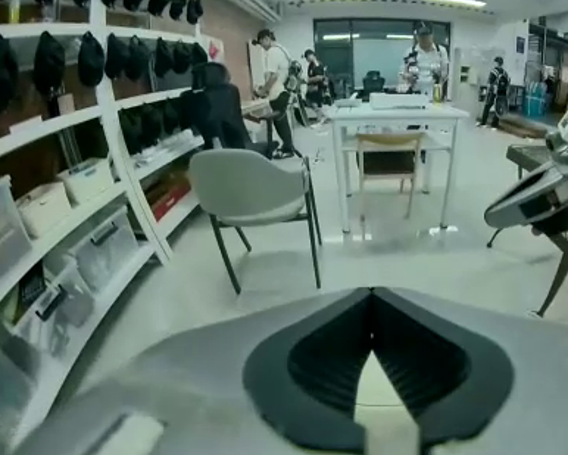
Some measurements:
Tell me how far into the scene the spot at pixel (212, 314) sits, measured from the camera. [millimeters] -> 1178
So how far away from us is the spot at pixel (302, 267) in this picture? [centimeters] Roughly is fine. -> 131
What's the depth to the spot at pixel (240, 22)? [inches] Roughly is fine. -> 116
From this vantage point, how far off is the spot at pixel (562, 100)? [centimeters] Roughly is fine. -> 195
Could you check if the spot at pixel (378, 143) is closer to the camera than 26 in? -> no
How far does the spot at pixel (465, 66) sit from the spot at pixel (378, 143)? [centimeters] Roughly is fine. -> 439
